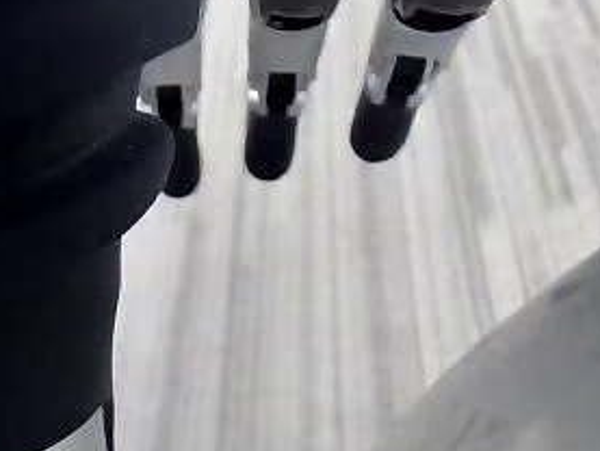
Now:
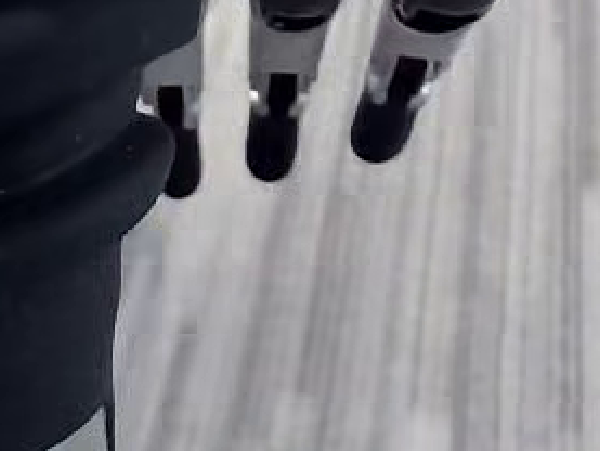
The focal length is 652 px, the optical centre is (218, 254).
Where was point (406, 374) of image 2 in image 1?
[328, 445]
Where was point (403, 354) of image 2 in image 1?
[324, 424]
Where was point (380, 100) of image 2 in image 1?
on the gripper
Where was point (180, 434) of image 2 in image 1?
out of view
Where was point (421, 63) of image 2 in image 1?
on the gripper
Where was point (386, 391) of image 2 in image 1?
out of view
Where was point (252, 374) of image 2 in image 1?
out of view
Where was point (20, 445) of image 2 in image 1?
on the gripper
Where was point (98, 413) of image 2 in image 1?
on the gripper
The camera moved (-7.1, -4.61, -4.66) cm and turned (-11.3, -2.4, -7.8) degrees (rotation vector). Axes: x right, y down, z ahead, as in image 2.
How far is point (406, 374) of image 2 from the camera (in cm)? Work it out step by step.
In image 1: (328, 445)
Lens distortion: small
Corrected for the turn = (328, 445) rotated by (11.3, 2.4, 7.8) degrees = (334, 327)
Disparity in x = 334 − 406 = -72 px
Pixels from centre = 334 − 218 = 116 px
Depth = (focal length × move right − pixels from centre × move ahead) ÷ disparity = (652 × (-7.1) − 116 × (-4.66)) ÷ (-72) = (-4629.2 − (-540.56)) ÷ (-72) = -4088.64 ÷ (-72) = 56.8 cm
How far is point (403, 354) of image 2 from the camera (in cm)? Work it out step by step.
In image 1: (324, 424)
Lens distortion: small
Corrected for the turn = (324, 424) rotated by (11.3, 2.4, 7.8) degrees = (333, 307)
Disparity in x = 333 − 403 = -70 px
Pixels from centre = 333 − 218 = 115 px
Depth = (focal length × move right − pixels from centre × move ahead) ÷ disparity = (652 × (-7.1) − 115 × (-4.66)) ÷ (-70) = (-4629.2 − (-535.9)) ÷ (-70) = -4093.3 ÷ (-70) = 58.5 cm
